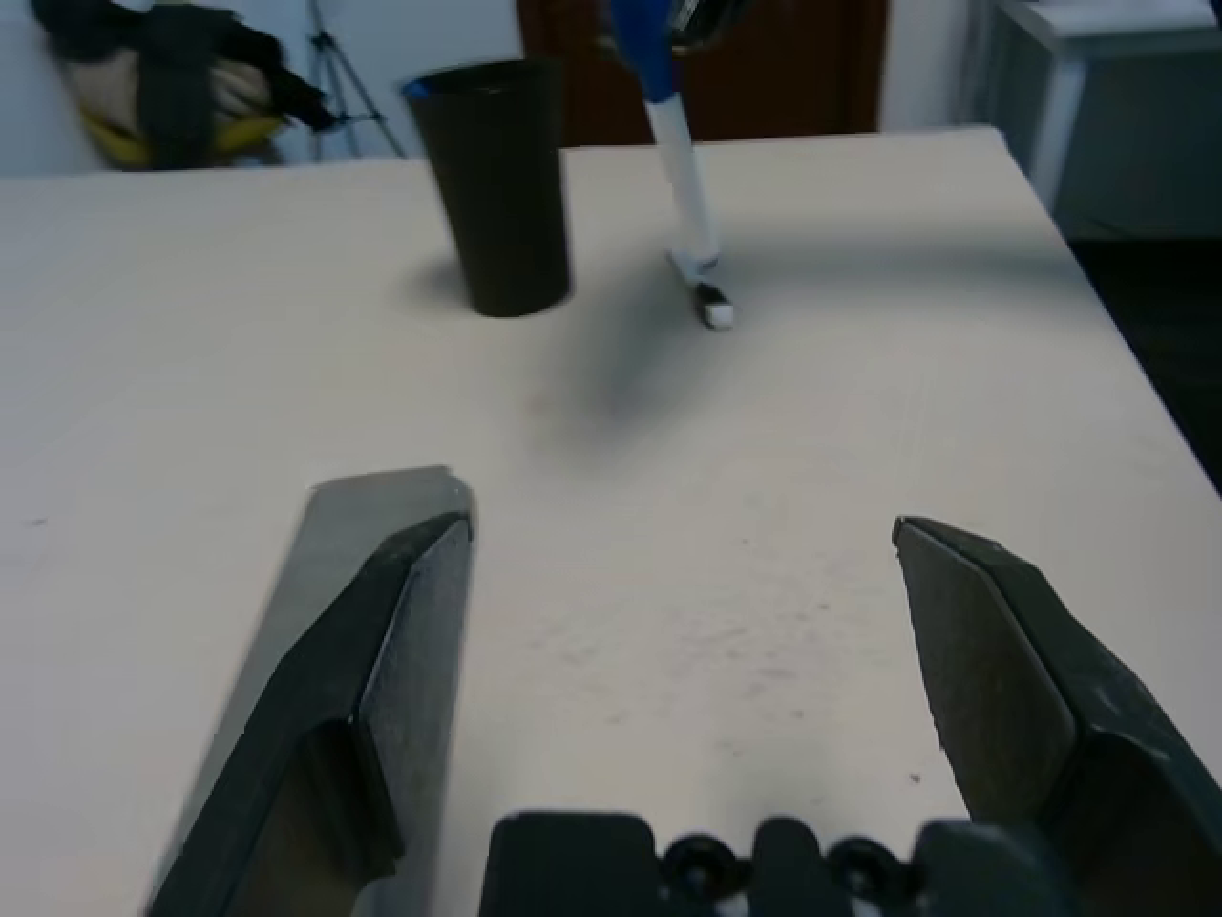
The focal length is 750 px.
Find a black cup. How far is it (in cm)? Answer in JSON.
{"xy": [485, 115], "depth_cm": 33.3}
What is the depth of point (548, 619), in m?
0.23
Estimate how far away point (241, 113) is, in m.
1.44
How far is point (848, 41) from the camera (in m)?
1.56
